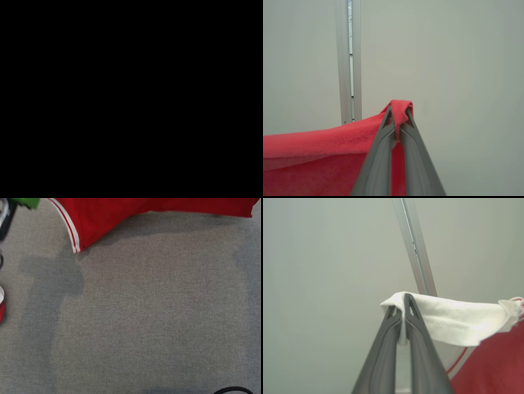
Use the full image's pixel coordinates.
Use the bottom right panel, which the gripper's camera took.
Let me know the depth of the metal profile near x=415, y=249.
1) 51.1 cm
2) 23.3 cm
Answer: 1) 51.1 cm
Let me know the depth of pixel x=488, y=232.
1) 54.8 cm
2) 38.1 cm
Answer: 1) 54.8 cm
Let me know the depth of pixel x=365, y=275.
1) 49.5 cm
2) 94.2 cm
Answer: 1) 49.5 cm
